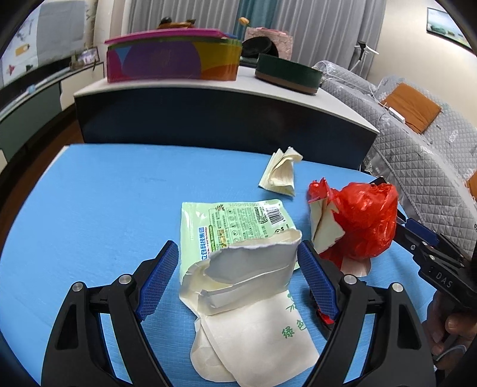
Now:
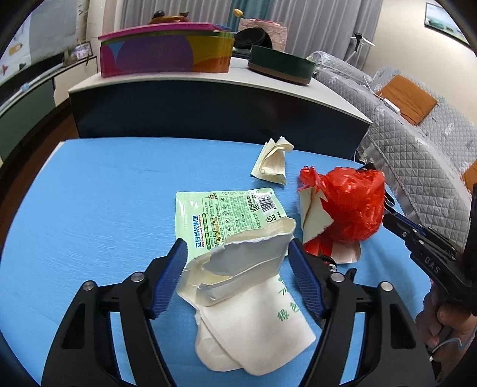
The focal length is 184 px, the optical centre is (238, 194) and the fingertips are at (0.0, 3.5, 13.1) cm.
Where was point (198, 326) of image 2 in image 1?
[196, 333]
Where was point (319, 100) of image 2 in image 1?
[327, 109]
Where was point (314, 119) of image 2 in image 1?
[321, 128]
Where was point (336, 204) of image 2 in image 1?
[350, 221]
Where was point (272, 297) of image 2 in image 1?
[279, 313]
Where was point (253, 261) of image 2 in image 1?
[256, 270]
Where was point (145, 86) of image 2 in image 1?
[152, 93]
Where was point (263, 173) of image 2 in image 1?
[272, 184]
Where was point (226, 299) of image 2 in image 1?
[230, 310]
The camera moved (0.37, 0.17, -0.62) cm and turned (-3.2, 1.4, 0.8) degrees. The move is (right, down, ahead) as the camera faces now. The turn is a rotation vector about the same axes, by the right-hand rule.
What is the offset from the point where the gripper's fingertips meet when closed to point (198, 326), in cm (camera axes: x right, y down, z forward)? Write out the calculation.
In image 1: (196, 333)
Lens distortion: too large to triangulate
Depth by eye ≈ 11.9 cm
Right of the camera ≈ -3.3 cm
Down from the camera ≈ 10.9 cm
Offset = (right, down, depth) - fingertips = (-3.3, 10.9, 11.9) - (0.0, 3.5, 13.1) = (-3.3, 7.4, -1.2) cm
Between the fingers? no
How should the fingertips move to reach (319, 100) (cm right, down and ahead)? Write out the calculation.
In image 1: (327, 109)
Lens distortion: too large to triangulate
Depth by eye ≈ 25.9 cm
Right of the camera ≈ 13.6 cm
Down from the camera ≈ -15.8 cm
Offset = (right, down, depth) - fingertips = (13.6, -15.8, 25.9) - (0.0, 3.5, 13.1) = (13.6, -19.3, 12.8) cm
Between the fingers? no
